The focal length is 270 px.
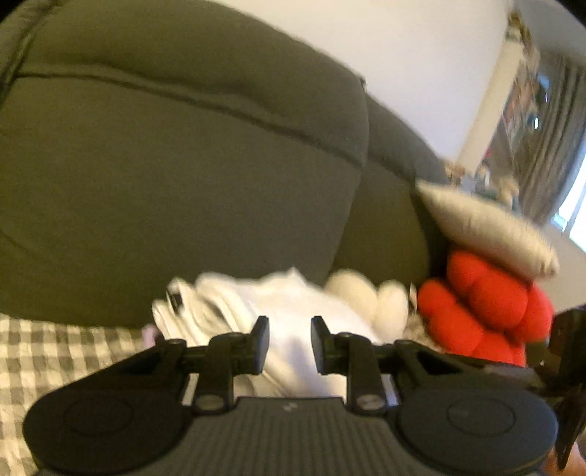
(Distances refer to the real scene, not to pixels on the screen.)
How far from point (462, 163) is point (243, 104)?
123.9cm

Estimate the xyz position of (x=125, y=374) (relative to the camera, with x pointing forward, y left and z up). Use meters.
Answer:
(0.070, 0.052, -0.037)

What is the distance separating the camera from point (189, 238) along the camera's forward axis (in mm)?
277

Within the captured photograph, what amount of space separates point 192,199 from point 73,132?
15.4 cm

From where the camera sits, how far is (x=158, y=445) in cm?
4.2

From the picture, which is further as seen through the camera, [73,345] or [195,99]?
[195,99]

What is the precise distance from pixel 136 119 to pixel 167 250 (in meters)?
0.144

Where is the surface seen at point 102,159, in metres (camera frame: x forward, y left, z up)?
(0.212, 0.186, 0.098)

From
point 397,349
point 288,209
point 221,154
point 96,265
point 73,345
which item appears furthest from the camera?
point 288,209

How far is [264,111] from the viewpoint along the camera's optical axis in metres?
0.287

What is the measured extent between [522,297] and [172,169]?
616 mm

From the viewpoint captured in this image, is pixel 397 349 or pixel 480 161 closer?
pixel 397 349

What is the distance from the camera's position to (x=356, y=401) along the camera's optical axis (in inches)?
2.40

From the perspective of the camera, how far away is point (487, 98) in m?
0.908

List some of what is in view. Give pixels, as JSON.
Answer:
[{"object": "soft white folded garment", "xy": [293, 330]}]

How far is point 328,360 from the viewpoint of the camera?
98 mm

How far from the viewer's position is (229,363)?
0.080 m

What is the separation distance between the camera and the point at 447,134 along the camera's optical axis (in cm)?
91.4
